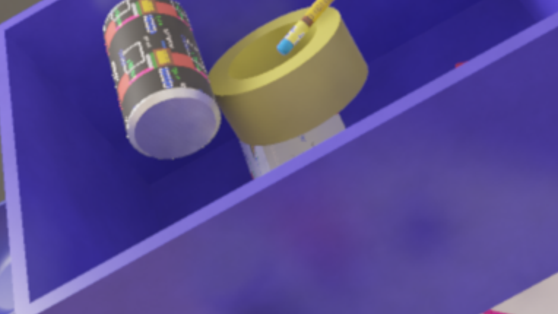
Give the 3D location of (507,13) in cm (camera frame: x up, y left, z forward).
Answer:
(12.7, -20.3, 87.7)

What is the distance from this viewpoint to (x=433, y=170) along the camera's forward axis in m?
0.600

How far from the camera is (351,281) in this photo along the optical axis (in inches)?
25.64

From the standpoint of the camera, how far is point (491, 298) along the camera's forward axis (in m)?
0.707

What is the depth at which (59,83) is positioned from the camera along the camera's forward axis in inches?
33.43

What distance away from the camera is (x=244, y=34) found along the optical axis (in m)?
0.861

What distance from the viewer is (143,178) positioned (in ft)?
3.098

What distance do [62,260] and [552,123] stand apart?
13.00 inches

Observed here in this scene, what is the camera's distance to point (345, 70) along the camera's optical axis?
0.731 metres

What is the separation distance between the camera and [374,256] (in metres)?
0.641

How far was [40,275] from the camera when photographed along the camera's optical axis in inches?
25.04

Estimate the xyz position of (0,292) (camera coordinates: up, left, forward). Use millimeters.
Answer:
(-124, 254, 952)

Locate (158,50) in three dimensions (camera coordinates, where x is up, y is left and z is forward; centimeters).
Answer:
(7.7, 8.6, 72.5)
